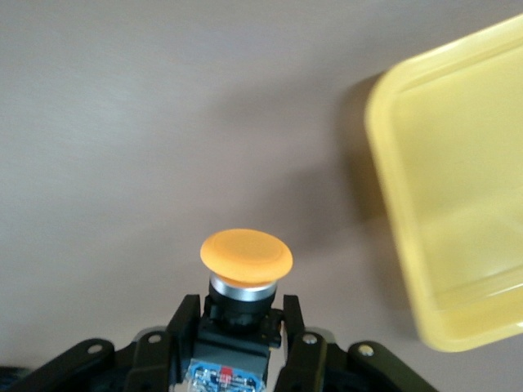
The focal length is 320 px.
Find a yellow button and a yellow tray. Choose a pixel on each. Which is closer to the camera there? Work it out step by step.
Yellow button: pixel (248, 256), depth ~ 12.7 cm
Yellow tray: pixel (444, 120), depth ~ 25.0 cm
Comparison: 12.7 < 25.0
Closer: yellow button
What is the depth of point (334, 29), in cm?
22.6
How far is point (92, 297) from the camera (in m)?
0.29
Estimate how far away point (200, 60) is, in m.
0.23
